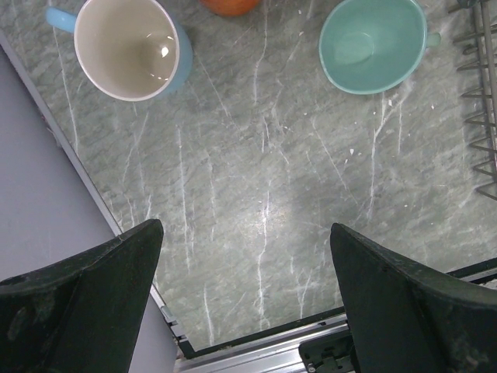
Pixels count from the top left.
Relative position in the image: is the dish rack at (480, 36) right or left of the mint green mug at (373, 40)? right
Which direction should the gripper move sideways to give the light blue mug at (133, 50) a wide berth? right
